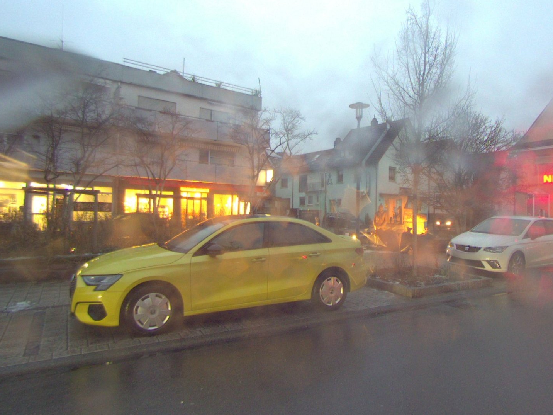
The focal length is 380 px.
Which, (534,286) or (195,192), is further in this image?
(195,192)

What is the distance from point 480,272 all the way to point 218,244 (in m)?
6.90

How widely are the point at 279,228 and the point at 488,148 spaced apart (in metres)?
14.6

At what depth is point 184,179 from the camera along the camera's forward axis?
1002 inches

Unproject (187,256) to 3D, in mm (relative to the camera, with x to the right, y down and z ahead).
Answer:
(-1136, 606, 4993)

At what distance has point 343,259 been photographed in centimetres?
600

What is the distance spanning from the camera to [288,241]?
5.67 metres

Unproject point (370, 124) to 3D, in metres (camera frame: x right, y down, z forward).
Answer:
(2.33, -1.97, 9.28)

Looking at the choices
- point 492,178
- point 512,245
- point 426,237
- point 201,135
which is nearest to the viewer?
point 512,245

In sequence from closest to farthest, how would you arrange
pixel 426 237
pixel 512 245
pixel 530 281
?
pixel 530 281, pixel 512 245, pixel 426 237

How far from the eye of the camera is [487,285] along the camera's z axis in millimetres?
7901

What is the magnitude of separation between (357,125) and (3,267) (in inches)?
367

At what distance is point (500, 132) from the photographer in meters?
16.7

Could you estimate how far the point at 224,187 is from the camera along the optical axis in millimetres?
26966

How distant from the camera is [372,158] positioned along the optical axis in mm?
36158

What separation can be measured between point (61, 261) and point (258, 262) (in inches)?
198

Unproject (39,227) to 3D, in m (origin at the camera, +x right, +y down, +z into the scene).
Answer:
(-5.42, 0.44, 9.10)

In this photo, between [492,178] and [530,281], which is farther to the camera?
[492,178]

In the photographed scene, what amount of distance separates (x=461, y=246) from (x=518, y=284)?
1.58m

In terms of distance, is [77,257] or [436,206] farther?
[436,206]

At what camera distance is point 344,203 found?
39671 millimetres

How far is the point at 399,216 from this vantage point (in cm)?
1556

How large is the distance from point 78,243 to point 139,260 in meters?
5.33
